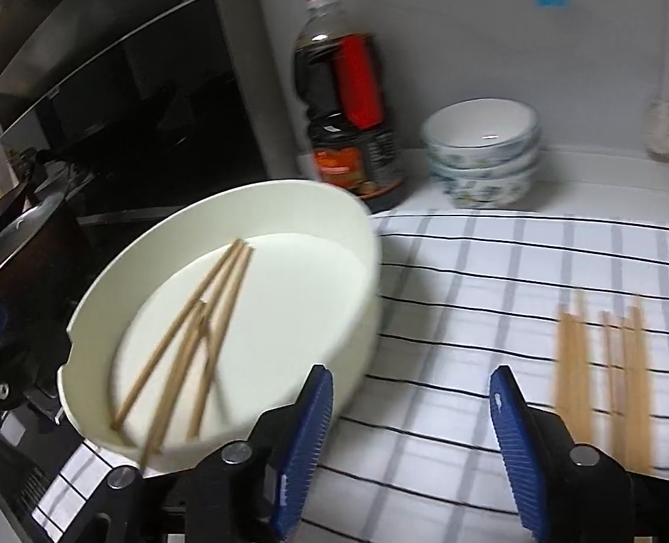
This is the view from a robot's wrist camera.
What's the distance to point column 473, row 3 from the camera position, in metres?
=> 0.341
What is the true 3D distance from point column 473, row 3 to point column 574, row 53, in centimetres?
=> 12.2
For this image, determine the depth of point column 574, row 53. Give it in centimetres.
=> 32.5
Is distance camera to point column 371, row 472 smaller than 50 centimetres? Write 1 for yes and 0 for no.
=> 1
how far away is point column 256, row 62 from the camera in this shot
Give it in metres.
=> 0.448
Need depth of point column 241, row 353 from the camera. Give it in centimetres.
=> 31.1
